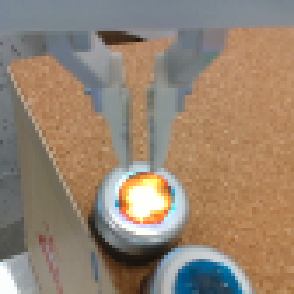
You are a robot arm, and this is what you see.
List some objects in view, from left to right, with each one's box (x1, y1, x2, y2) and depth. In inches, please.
beige cardboard box: [10, 74, 116, 294], 15.2 in
blue round push button: [175, 259, 242, 294], 8.9 in

